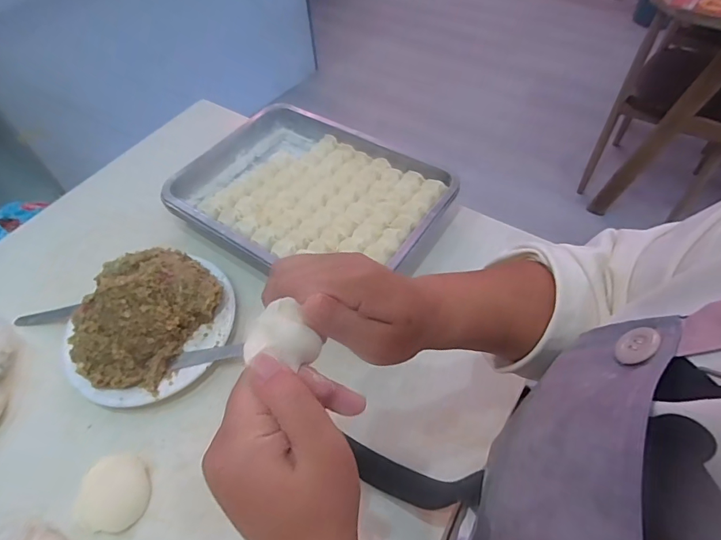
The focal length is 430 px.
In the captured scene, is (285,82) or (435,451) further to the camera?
(285,82)

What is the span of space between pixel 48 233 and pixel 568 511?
0.825m

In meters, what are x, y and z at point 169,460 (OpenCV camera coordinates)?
(-0.213, 0.212, 0.473)

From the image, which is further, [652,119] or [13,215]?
[652,119]

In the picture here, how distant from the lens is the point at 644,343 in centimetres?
23.7

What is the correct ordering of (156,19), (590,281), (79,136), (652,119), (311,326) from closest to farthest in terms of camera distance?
(311,326) → (590,281) → (652,119) → (79,136) → (156,19)

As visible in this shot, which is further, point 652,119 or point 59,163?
point 59,163

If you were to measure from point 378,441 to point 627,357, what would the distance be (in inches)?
11.70

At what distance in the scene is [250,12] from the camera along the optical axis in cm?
176.4

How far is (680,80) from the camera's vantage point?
1.486 m

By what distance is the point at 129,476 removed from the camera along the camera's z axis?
0.461 meters

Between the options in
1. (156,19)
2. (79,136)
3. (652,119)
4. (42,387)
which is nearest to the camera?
(42,387)

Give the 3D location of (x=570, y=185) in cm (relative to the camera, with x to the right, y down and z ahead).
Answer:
(79.5, -32.2, 165.2)

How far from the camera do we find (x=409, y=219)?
24.21 inches

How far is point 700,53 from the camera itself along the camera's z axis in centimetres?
144.8

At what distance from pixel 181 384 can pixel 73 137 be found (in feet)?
4.469

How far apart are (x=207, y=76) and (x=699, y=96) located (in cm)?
179.9

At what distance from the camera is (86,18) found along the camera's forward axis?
1476 mm

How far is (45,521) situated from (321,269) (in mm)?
437

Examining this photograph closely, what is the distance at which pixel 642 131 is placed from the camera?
1700 mm

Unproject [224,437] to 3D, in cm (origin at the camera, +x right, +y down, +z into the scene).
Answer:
(-6.0, 7.4, 18.8)

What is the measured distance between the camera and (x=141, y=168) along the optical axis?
76.7 cm

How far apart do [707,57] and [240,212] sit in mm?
1677
